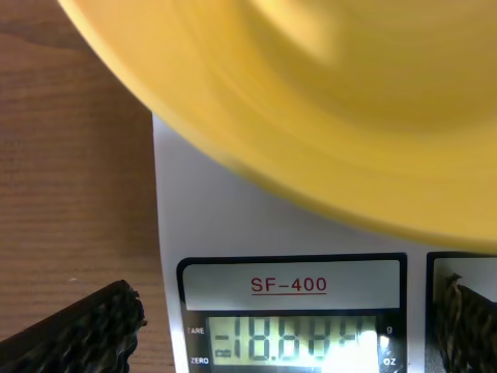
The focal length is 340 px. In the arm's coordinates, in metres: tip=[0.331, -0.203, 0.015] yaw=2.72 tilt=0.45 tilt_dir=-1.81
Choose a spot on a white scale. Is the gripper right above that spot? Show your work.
White scale: pixel (267, 224)
Going straight down, the gripper lands at: (289, 300)
Error right in the image ≈ -0.007 m
Error up in the image ≈ 0.023 m
Image right, in the arm's axes = (cos(yaw), sin(yaw)) = (cos(2.72), sin(2.72)) = (-0.912, 0.409)
Image up, in the arm's axes = (-sin(yaw), cos(yaw)) = (-0.409, -0.912)
Move = error right × image right + error up × image up = -0.007 × (-0.912, 0.409) + 0.023 × (-0.409, -0.912) = (-0.003, -0.024) m
Goal = tip + move = (0.331, -0.203) + (-0.003, -0.024) = (0.328, -0.227) m
Distance to move = √((-0.003)² + (-0.024)²) = 0.024 m
Lined up (within 0.02 m)? 0.024 ≥ 0.02, so no
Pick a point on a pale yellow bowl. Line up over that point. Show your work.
Pale yellow bowl: pixel (373, 104)
Going straight down, the gripper lands at: (289, 300)
Error right in the image ≈ 0.020 m
Error up in the image ≈ 0.054 m
Image right, in the arm's axes = (cos(yaw), sin(yaw)) = (cos(2.72), sin(2.72)) = (-0.912, 0.409)
Image up, in the arm's axes = (-sin(yaw), cos(yaw)) = (-0.409, -0.912)
Move = error right × image right + error up × image up = 0.020 × (-0.912, 0.409) + 0.054 × (-0.409, -0.912) = (-0.040, -0.041) m
Goal = tip + move = (0.331, -0.203) + (-0.040, -0.041) = (0.291, -0.244) m
Distance to move = √((-0.040)² + (-0.041)²) = 0.057 m
Lined up before moving (within 0.02 m)? 0.057 ≥ 0.02, so no
